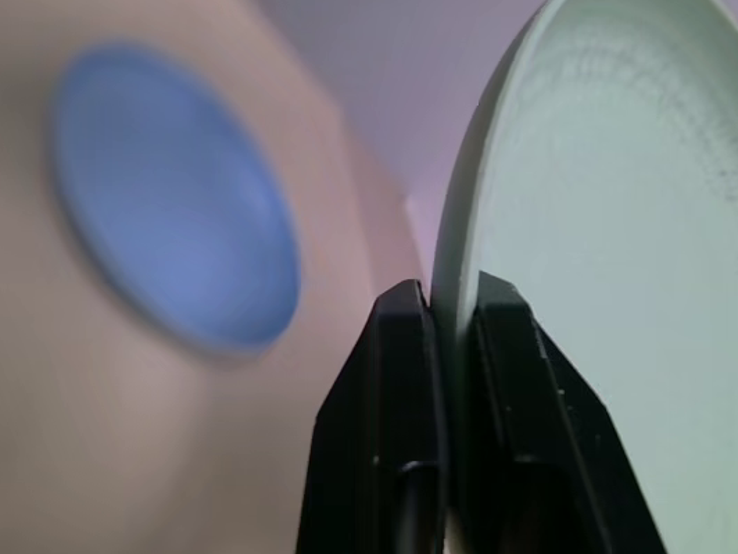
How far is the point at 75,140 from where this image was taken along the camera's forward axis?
0.866ft

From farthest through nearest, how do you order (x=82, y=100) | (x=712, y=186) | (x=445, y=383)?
(x=82, y=100), (x=712, y=186), (x=445, y=383)

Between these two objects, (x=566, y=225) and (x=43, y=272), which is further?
(x=43, y=272)

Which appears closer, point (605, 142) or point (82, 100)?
point (605, 142)

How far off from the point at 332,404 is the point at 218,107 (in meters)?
0.357

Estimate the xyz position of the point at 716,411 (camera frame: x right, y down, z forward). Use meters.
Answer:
(0.114, 0.044, 0.176)

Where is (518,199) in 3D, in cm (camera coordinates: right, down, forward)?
(3.4, -1.8, 12.5)

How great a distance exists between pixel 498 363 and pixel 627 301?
0.336ft

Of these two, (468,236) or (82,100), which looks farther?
(82,100)

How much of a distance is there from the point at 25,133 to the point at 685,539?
29.0 centimetres

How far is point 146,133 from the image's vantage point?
313mm

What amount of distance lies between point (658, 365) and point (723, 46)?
4.02 inches

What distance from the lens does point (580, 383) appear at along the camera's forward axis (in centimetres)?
6.8

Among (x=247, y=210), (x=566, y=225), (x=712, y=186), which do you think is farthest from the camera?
(x=247, y=210)

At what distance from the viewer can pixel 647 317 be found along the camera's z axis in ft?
0.521

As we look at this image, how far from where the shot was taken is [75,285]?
0.236 meters

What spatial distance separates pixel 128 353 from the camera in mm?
247

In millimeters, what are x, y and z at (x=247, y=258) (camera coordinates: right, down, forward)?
(-79, -12, 362)

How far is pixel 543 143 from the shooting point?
0.131 meters

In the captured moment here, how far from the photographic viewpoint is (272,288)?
1.211 ft

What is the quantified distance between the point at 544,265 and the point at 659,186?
0.062 metres

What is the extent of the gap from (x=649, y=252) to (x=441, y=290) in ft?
0.359

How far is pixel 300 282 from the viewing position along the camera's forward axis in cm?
39.9
